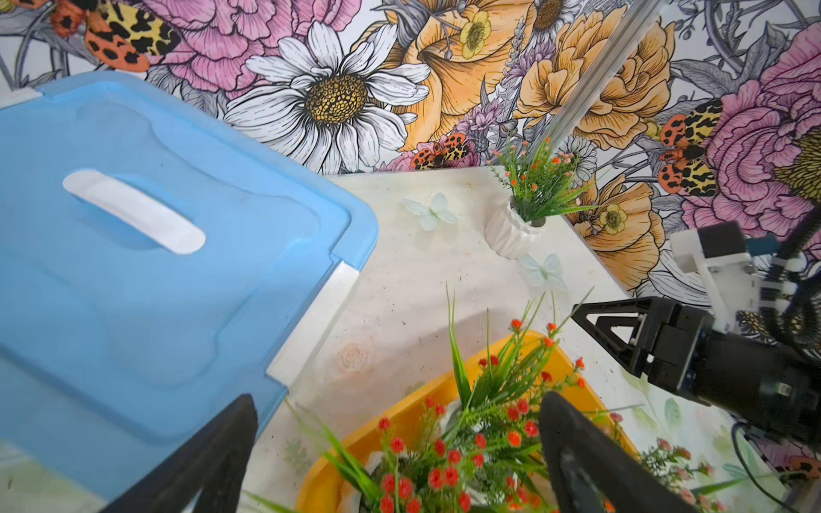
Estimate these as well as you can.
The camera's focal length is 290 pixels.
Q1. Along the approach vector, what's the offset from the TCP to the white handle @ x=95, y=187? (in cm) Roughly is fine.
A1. 15 cm

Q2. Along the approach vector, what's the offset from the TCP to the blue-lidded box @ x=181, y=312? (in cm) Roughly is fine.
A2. 9 cm

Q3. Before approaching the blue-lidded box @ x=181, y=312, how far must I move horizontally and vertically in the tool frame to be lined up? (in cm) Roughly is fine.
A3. left: 14 cm, down: 3 cm

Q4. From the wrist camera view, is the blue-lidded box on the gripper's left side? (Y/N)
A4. Y

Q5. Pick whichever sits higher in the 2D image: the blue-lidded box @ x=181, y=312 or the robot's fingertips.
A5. the blue-lidded box @ x=181, y=312

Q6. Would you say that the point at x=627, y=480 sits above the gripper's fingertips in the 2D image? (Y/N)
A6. N

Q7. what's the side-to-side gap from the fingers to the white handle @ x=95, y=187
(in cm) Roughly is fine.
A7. left: 23 cm

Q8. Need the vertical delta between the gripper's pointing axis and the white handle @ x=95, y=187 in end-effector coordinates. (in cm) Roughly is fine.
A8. up: 3 cm

